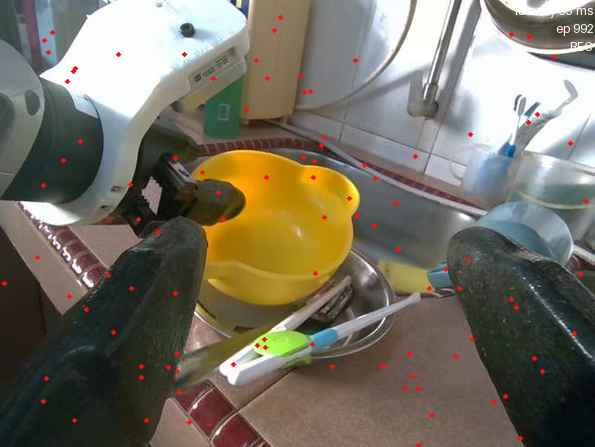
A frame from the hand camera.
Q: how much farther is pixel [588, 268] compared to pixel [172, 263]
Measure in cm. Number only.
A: 38.0
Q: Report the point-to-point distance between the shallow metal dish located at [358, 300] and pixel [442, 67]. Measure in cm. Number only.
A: 47.4
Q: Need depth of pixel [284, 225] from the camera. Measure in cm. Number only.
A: 28.0
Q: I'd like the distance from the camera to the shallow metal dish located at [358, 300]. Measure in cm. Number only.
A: 26.7
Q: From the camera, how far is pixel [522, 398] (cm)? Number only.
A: 7.1
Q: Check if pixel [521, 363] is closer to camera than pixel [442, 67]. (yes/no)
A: yes
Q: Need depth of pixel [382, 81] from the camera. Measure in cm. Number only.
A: 67.7
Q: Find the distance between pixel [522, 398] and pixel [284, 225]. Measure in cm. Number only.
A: 21.8
